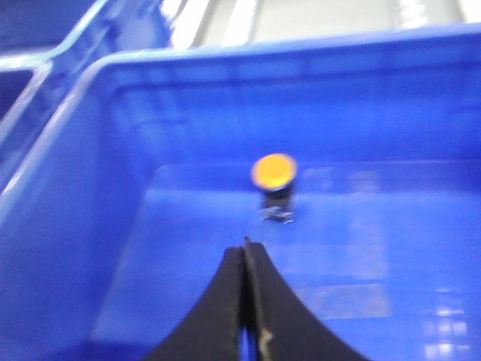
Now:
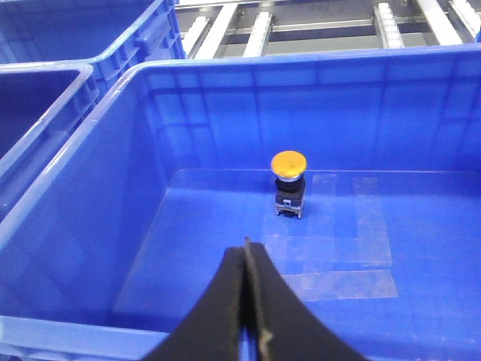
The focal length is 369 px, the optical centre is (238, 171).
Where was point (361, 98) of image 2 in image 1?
[357, 89]
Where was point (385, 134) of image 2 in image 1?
[385, 126]
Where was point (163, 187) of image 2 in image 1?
[142, 190]
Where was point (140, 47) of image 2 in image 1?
[109, 26]
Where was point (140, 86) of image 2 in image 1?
[104, 86]
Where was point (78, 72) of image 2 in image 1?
[32, 73]
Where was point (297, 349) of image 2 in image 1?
on the gripper
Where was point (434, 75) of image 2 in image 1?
[442, 62]
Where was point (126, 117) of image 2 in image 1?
[89, 125]
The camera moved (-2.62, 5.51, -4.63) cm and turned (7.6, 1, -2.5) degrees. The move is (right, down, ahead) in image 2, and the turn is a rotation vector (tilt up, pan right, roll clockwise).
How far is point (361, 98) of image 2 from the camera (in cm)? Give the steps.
Match in image 1: (357, 89)
Lens distortion: small
With the camera's turn undone = (357, 89) rotated by (-7.6, -1, 2.5) degrees = (350, 144)
Disparity in y = 144 - 98 = 46 px
Pixels from centre = 144 - 171 = -27 px
Depth = (focal length * move down - pixels from centre * move ahead) / disparity = (369 * 5.51 - (-27) * (-4.63)) / 46 = (2033.19 - 125.01) / 46 = 1908.18 / 46 = 41.5 cm
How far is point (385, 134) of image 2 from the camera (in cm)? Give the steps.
Match in image 1: (385, 126)
Lens distortion: small
With the camera's turn undone = (385, 126) rotated by (-7.6, -1, 2.5) degrees = (377, 182)
Disparity in y = 182 - 134 = 48 px
Pixels from centre = 182 - 171 = 11 px
Depth = (focal length * move down - pixels from centre * move ahead) / disparity = (369 * 5.51 - 11 * (-4.63)) / 48 = (2033.19 - (-50.93)) / 48 = 2084.12 / 48 = 43.4 cm
